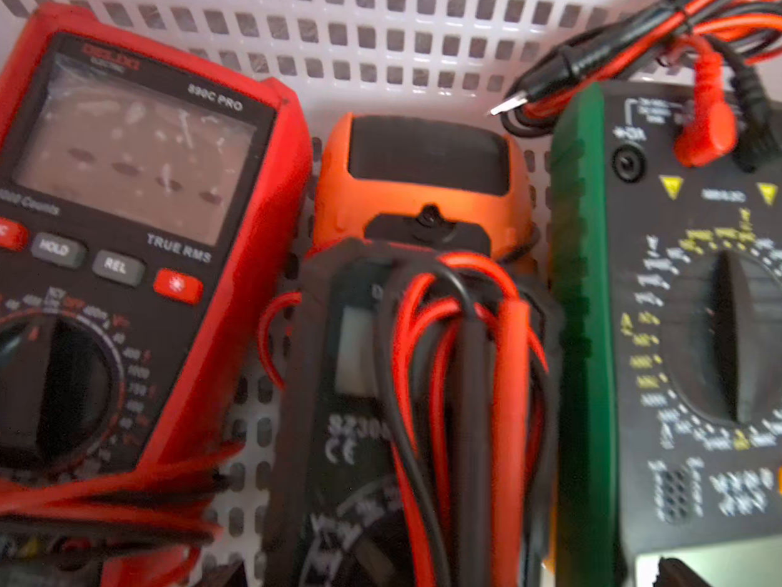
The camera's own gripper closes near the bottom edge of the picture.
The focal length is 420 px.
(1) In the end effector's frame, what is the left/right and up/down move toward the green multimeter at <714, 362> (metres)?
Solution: right by 0.072, then up by 0.033
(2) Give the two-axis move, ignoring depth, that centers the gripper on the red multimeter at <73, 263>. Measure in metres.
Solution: left by 0.101, then up by 0.055
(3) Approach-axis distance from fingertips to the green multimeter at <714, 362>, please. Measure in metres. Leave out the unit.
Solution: 0.037
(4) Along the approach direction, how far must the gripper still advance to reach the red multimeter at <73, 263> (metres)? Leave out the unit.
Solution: 0.049
